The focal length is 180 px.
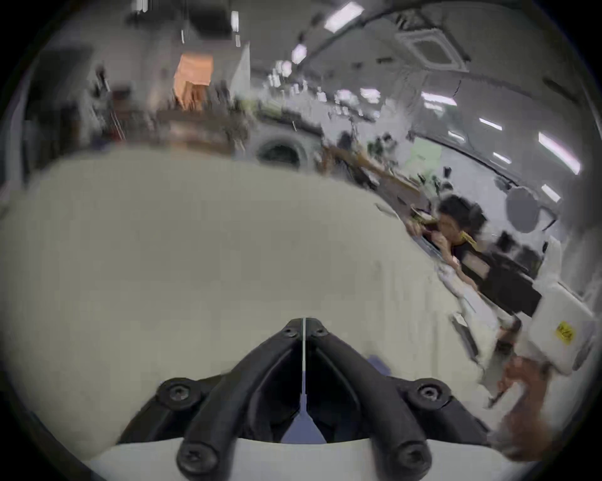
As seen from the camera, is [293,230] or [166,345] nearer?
[166,345]

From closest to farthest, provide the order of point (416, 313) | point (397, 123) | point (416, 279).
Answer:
1. point (416, 313)
2. point (416, 279)
3. point (397, 123)

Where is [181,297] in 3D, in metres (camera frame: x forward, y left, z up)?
(0.225, 0.183, -0.086)

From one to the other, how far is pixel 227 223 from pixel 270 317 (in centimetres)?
24.5

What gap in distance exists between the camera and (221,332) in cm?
21.3

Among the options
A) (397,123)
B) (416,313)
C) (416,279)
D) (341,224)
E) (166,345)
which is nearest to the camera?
(166,345)

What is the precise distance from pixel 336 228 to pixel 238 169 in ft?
1.621

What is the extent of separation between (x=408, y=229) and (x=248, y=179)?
816mm

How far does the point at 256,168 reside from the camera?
2.591 ft

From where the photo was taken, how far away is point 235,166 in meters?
0.735

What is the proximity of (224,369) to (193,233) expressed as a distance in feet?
0.888

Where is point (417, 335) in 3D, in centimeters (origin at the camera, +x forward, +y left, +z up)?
(30.8, -26.0, -21.3)

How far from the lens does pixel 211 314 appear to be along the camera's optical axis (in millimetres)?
227

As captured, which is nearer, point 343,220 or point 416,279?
point 416,279

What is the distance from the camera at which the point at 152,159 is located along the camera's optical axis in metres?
0.526

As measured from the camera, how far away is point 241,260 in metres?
0.329

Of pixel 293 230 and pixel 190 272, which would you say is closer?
pixel 190 272

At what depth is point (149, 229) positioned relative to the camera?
11.22 inches

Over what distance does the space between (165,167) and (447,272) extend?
3.761 ft

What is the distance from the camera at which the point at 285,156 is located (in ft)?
4.654

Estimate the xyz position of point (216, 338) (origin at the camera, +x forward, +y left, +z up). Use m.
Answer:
(0.204, 0.116, -0.133)

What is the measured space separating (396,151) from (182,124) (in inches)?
277.86

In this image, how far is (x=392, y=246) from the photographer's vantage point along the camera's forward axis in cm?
61.6
